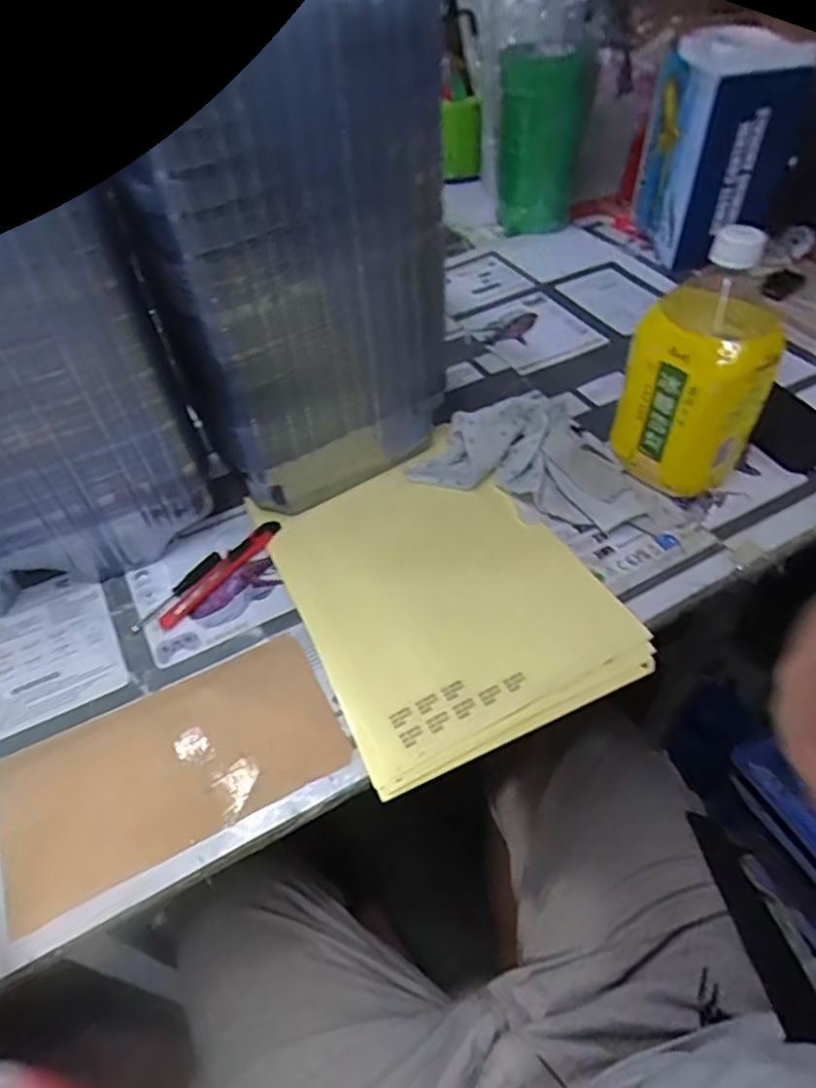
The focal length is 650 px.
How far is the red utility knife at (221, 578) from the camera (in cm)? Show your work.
Edge pixels: (160, 627), (278, 522)
True size across the view ~ 12.5 cm
Apparent size = sqrt((278 - 160)**2 + (627 - 522)**2) = 158 px
Depth = focal length * true size / apparent size = 650 * 12.5 / 158 = 51.4 cm
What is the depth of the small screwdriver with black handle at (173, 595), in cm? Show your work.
Edge pixels: (131, 632), (219, 554)
True size across the view ~ 9.2 cm
Apparent size = sqrt((219 - 131)**2 + (632 - 554)**2) = 118 px
Depth = focal length * true size / apparent size = 650 * 9.2 / 118 = 50.7 cm
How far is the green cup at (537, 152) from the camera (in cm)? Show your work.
Edge pixels: (543, 49), (540, 233)
True size across the view ~ 23.6 cm
Apparent size = sqrt((543 - 540)**2 + (233 - 49)**2) = 184 px
Depth = focal length * true size / apparent size = 650 * 23.6 / 184 = 83.4 cm
